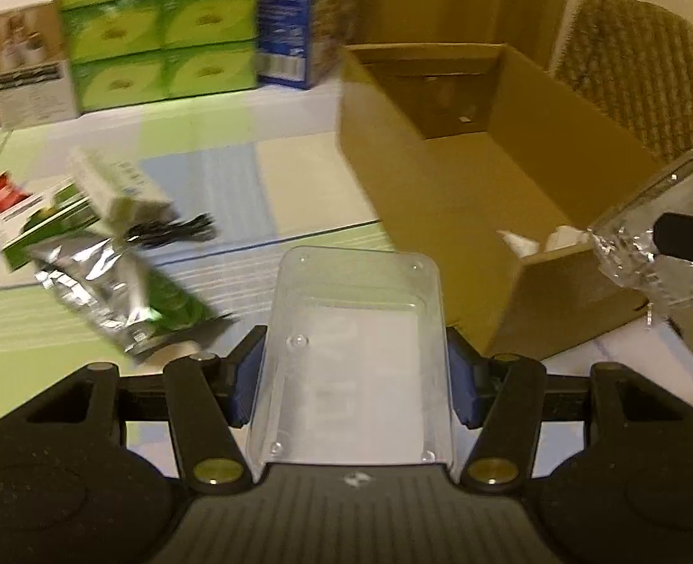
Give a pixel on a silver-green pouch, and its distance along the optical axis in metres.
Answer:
[114, 292], 0.329 metres

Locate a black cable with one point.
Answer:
(177, 229)

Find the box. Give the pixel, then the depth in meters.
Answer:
(410, 175), 0.341 meters

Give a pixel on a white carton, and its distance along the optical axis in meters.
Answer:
(114, 188), 0.375 meters

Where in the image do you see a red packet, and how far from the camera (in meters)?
[4, 194], 0.396 meters

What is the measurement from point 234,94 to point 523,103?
1.286 feet

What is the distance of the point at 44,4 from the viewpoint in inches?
16.17

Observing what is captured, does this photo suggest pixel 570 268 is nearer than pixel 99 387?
No

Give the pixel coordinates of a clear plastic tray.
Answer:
[354,314]

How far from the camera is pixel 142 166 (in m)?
0.48

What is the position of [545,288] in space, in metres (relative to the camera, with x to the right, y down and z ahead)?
(0.115, 0.006, 0.254)

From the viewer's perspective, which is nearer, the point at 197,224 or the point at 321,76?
the point at 197,224

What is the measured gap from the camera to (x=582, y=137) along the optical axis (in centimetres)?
40.5

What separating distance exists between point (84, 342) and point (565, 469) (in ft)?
1.17

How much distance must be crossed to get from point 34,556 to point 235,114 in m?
0.60

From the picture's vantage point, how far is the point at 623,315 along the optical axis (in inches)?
13.46

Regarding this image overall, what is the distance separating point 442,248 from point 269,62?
441 mm

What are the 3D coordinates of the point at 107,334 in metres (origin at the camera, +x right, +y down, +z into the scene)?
(-0.182, 0.045, 0.323)

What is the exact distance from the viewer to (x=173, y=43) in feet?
1.72

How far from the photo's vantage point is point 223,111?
0.57 meters

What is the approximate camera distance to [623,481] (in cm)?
5.4

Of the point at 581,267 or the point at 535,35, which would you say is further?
the point at 535,35

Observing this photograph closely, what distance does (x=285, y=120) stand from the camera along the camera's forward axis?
1.860 ft
